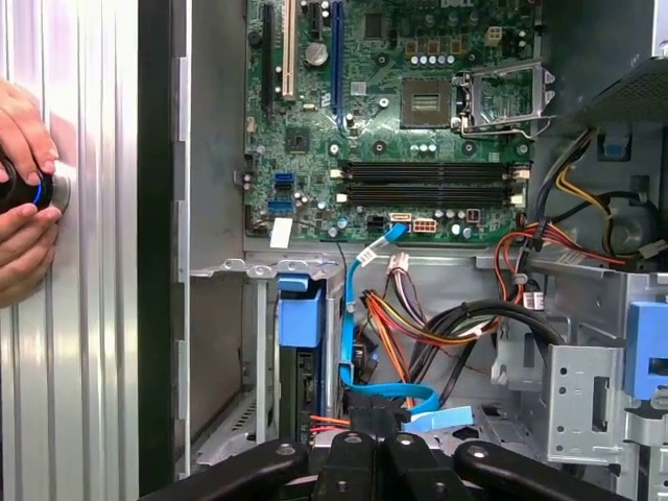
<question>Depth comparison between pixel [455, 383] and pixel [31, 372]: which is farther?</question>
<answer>Pixel [31, 372].</answer>
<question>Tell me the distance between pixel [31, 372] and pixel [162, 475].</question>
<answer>30.5cm.</answer>
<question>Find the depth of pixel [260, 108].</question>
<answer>37.0cm.</answer>
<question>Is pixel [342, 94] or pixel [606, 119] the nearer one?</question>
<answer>Pixel [606, 119].</answer>
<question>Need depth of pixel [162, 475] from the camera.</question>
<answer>22.6cm.</answer>
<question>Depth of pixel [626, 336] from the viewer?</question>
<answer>20.4cm.</answer>
